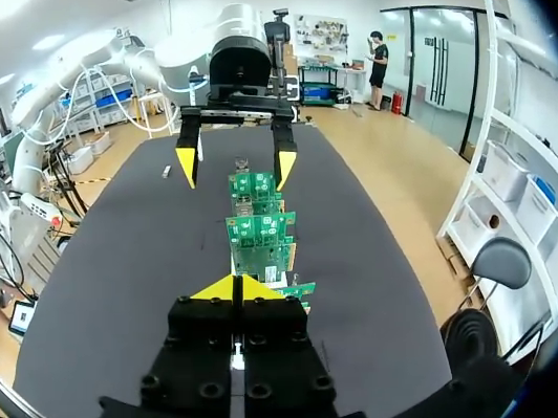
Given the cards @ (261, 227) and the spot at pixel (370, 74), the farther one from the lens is the spot at pixel (370, 74).
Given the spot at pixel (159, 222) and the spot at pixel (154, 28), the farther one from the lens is the spot at pixel (154, 28).
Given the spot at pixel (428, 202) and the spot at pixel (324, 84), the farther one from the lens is the spot at pixel (324, 84).
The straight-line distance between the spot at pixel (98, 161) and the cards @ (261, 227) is 3.18 m.
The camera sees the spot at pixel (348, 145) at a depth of 2.35 m.
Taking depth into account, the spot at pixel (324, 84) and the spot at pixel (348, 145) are 1.89 m apart.
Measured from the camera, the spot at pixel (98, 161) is 2.20 m away.
